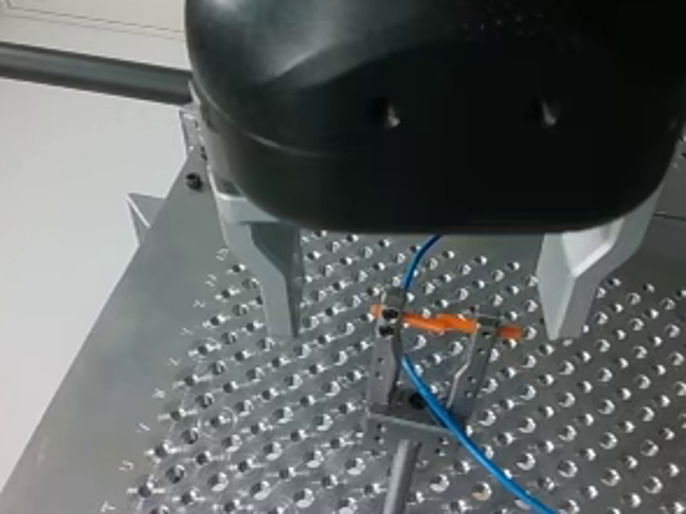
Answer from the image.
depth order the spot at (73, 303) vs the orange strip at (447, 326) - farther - the spot at (73, 303)
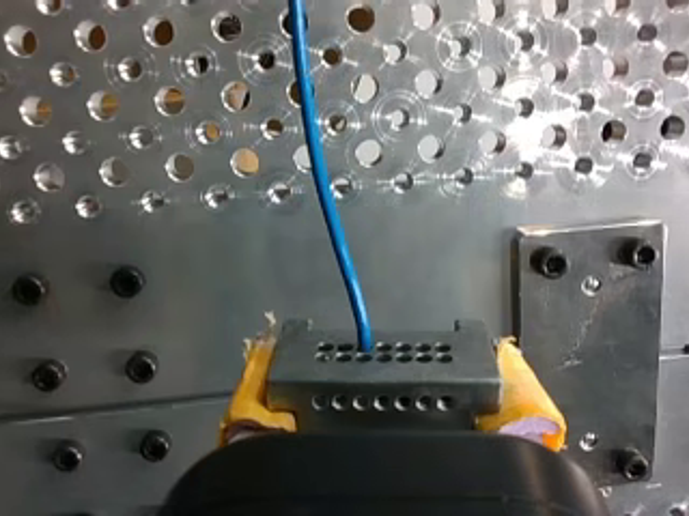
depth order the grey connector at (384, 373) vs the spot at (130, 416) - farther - the spot at (130, 416)
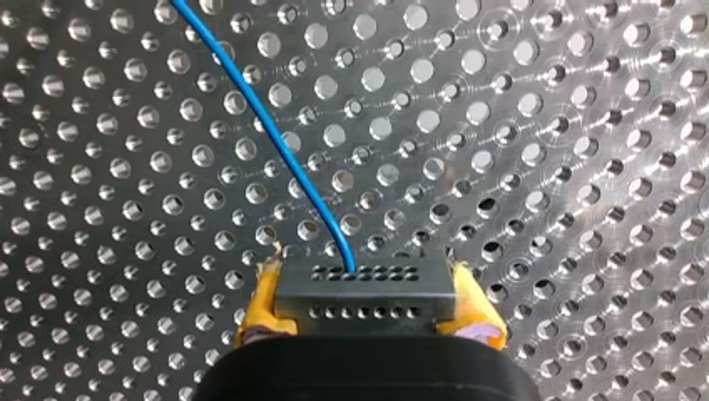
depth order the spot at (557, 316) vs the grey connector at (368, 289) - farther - the spot at (557, 316)
